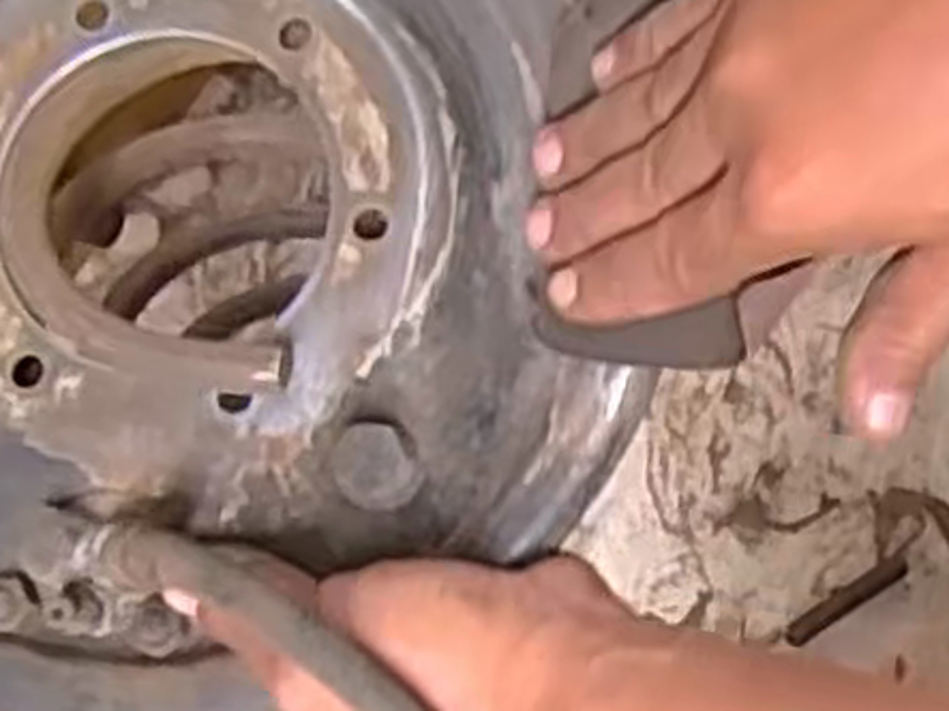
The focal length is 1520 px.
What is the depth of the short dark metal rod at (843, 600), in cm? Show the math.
Endpoints: (782, 644), (908, 559)
Physical span ≈ 6.6 cm
Span in the image = √((908 - 782)² + (644 - 559)²) = 152 px
Distance = focal length · physical span / span in the image = 1520 · 6.6 / 152 = 66.0 cm
